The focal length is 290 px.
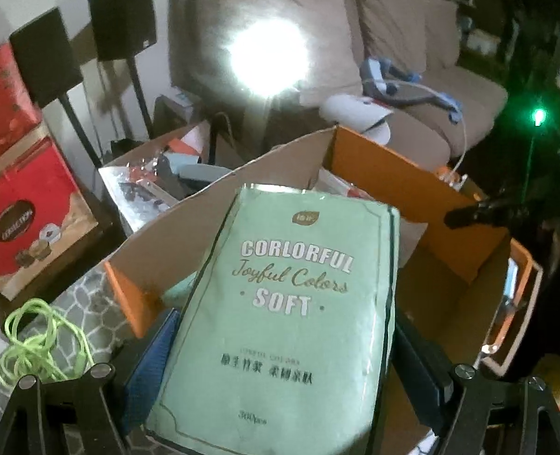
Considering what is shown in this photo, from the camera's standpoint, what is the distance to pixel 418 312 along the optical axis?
26.6cm

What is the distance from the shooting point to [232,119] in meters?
0.745

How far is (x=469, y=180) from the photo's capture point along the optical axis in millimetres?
750

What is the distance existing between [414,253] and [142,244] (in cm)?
29.2

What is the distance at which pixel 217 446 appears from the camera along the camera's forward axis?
0.238 ft

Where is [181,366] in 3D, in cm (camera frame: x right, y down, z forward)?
(-3.6, 5.0, 9.1)

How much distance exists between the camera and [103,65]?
28.86 inches

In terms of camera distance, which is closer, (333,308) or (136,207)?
(333,308)

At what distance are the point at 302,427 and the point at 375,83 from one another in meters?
1.132

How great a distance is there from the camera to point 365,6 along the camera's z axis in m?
0.956

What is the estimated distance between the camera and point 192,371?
0.294 feet

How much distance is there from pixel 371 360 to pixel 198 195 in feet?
0.699

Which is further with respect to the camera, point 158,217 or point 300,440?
point 158,217

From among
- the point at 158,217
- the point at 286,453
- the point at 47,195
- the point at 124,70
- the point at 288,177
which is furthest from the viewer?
the point at 124,70

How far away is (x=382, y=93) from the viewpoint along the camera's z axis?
958mm

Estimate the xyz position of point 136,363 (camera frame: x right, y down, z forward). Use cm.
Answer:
(-4.4, 4.2, 7.4)

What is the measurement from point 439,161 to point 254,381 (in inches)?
39.01
